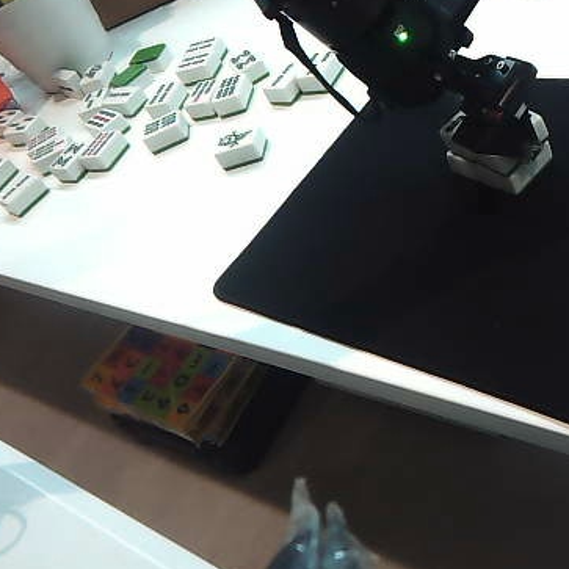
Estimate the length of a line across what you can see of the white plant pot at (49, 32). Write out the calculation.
True size: about 13.2 cm
Opposite edges: (7, 58), (92, 4)
Apparent size = sqrt((92 - 7)^2 + (58 - 4)^2) = 101 px
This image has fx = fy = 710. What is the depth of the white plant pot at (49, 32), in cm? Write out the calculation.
Distance from the camera = focal length * true size / apparent size = 710 * 13.2 / 101 = 92.8 cm
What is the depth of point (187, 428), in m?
1.216
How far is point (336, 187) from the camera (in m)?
0.601
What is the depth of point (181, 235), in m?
0.642
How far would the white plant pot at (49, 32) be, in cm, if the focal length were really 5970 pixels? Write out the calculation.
Distance from the camera = focal length * true size / apparent size = 5970 * 13.2 / 101 = 780.2 cm
